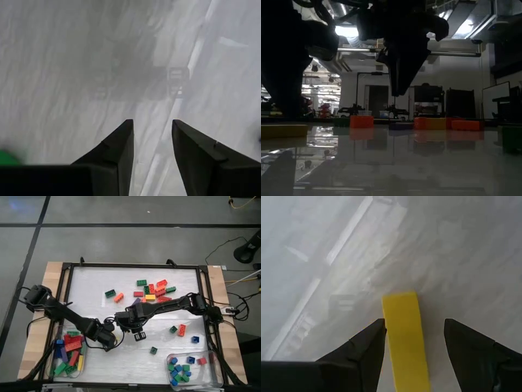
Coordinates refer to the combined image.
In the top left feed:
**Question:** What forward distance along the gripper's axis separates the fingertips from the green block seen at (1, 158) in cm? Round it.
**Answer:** 4

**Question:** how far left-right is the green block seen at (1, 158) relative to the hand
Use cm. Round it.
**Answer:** 14 left

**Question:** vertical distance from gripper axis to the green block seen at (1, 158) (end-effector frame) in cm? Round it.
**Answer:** 6 down

